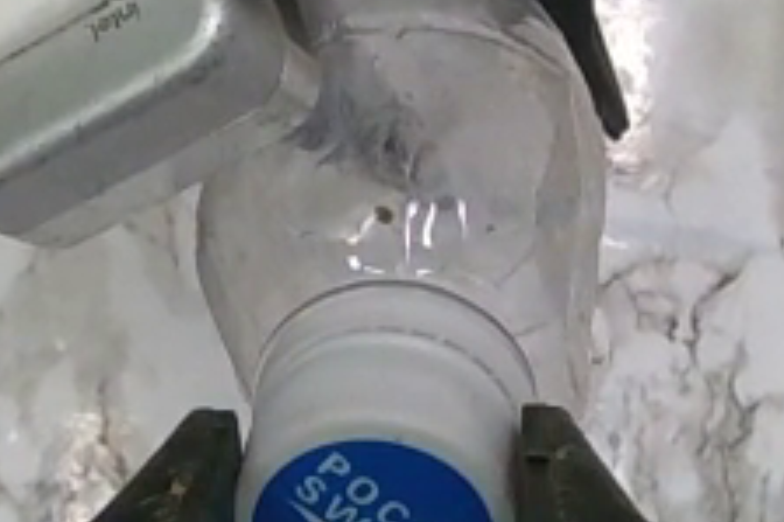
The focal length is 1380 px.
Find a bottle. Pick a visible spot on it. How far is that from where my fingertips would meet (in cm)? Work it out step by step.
Where the fingertips would meet: at (383, 441), depth ≈ 14.9 cm
Bottle: at (397, 261), depth ≈ 15.7 cm
Forward = object depth - fingertip depth = 15.7 - 14.9 = 0.8 cm
Right of the fingertips ≈ 0.1 cm
Down from the fingertips ≈ -1.9 cm
Total distance = sqrt(forward^2 + right^2 + down^2) = sqrt(0.8^2 + 0.1^2 + (-1.9)^2) = 2.1 cm
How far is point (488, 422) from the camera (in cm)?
13.9
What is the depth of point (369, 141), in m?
0.166
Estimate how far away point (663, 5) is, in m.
0.406
